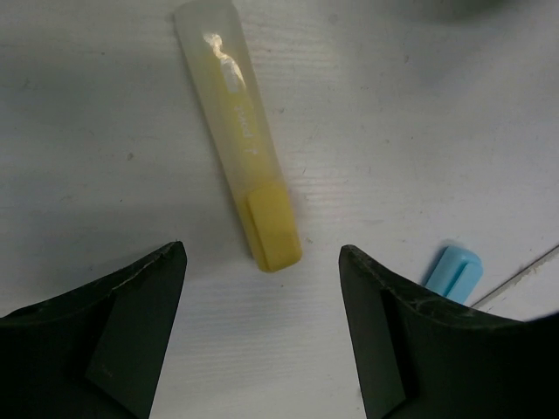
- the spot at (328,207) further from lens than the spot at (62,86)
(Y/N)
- Y
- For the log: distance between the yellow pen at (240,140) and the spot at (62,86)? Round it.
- Around 7 centimetres, point to point.
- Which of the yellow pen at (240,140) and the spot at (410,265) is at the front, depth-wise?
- The yellow pen at (240,140) is in front.
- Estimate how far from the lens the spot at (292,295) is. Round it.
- About 19 centimetres.
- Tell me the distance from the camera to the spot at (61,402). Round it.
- 7 centimetres or so.
